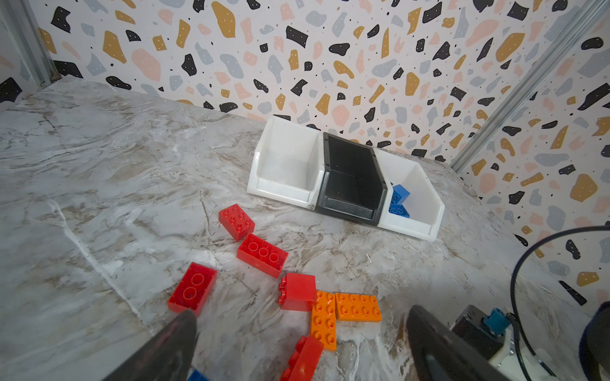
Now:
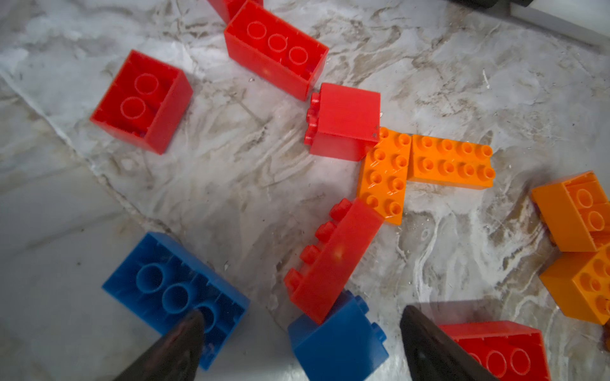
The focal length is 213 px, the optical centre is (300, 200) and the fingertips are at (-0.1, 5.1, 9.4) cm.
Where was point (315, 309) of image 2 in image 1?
out of view
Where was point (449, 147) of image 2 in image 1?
[354, 299]
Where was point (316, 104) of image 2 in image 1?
[284, 283]
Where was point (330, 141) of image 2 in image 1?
[293, 302]
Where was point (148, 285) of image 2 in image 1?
out of view
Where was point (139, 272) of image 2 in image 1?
out of view
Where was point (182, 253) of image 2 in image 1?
out of view
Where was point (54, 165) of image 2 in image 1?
[126, 332]
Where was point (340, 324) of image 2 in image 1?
out of view
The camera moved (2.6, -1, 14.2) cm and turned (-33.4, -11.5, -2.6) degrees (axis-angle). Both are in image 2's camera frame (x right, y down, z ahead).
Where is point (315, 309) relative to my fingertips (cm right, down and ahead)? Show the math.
In image 1: out of view, so can't triangulate
Depth ~ 10.6 cm
Right of the camera ~ 0.7 cm
Down from the camera ~ 5.0 cm
From the fingertips = (right, down, depth) - fingertips = (0.7, 5.0, 10.6) - (-0.1, 5.1, 9.4) = (0.8, -0.1, 1.2) cm
Is that point where the fingertips would close? maybe
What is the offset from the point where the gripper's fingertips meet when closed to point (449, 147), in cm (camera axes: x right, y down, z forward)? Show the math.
In image 1: (354, 299)
Lens distortion: small, but non-square pixels can throw off triangulation
Depth ~ 15.6 cm
Right of the camera ~ 10.9 cm
Down from the camera ~ -3.7 cm
From the fingertips = (right, down, depth) - fingertips = (10.9, -3.7, 15.6) - (-0.1, 5.1, 9.4) = (11.0, -8.8, 6.2) cm
Is that point where the fingertips would close? no
